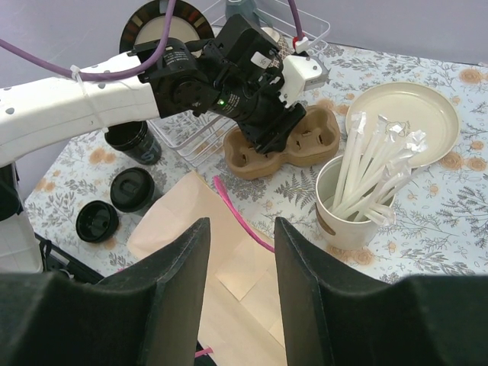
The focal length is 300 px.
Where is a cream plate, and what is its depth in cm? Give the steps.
Position in the image: (412, 104)
Endpoints: (361, 95), (454, 144)
Apparent size = √((454 − 361)² + (144 − 95)²) = 105 px
True size ≈ 19.6 cm
Distance = focal length × true size ÷ apparent size = 300 × 19.6 ÷ 105 = 56.0 cm
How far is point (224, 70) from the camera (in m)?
0.357
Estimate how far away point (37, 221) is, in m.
0.709
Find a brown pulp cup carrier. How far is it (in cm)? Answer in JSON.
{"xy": [313, 144], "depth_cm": 58.1}
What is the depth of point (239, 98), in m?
0.399
